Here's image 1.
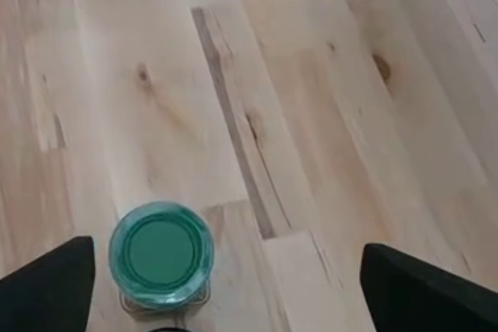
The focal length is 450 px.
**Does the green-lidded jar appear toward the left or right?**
Left

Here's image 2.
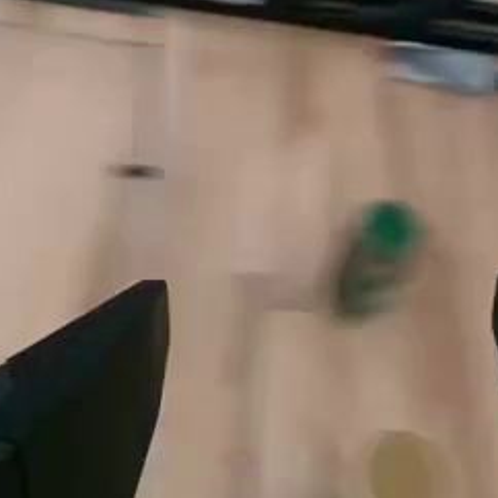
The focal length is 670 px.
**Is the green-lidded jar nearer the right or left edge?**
Right

